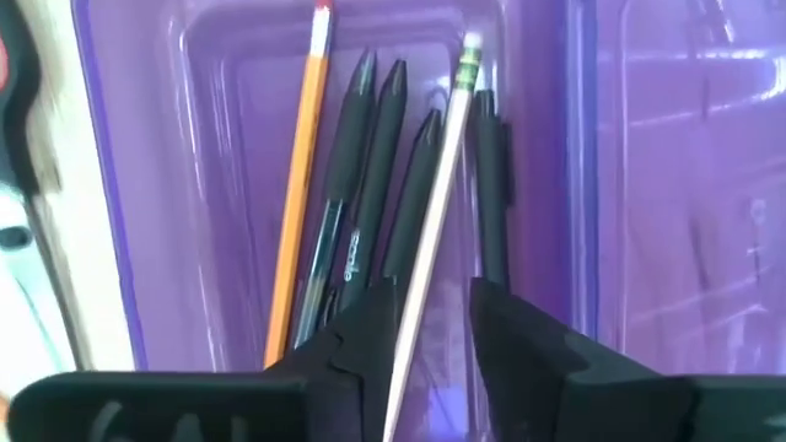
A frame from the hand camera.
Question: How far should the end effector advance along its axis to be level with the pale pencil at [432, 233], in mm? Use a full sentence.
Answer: The fingertips would come level with the pale pencil at [432, 233] after a forward move of 39 mm.

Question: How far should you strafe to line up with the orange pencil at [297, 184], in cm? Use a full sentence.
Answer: In the left-right direction, the orange pencil at [297, 184] is displaced from the claw by 4.6 cm left.

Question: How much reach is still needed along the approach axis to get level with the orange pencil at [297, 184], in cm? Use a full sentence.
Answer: For the fingertips to be even with the orange pencil at [297, 184], the arm must advance 4.6 cm.

